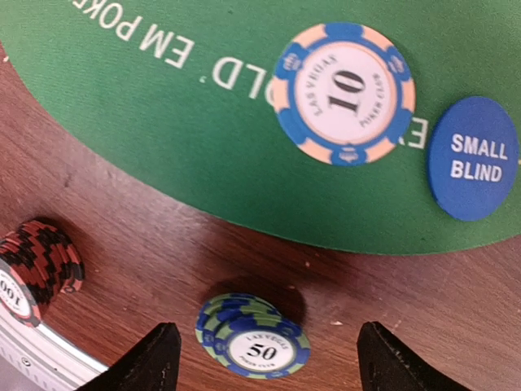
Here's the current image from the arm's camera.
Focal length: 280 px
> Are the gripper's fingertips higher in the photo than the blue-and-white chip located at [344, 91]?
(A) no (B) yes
A
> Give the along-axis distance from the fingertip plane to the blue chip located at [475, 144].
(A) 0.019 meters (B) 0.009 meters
A
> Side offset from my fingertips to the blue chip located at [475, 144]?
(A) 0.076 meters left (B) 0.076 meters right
B
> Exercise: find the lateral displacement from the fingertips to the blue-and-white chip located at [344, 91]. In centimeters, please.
1.9 centimeters right
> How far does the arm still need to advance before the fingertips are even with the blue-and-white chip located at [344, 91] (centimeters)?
1.0 centimeters
